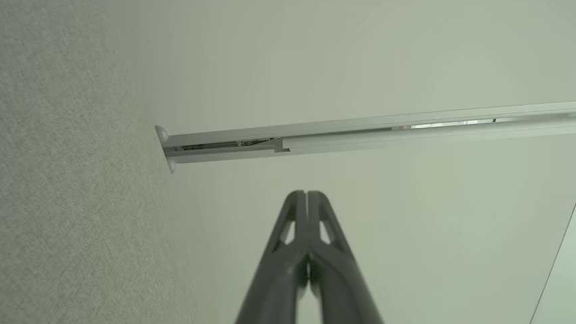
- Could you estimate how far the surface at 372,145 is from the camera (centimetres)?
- About 74.8 cm
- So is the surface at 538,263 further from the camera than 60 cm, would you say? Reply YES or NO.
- YES
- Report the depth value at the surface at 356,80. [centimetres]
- About 68.4 cm
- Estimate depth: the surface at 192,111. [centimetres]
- About 72.1 cm
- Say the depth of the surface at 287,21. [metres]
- About 0.632 m
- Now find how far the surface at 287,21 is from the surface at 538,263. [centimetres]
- About 99.6 cm
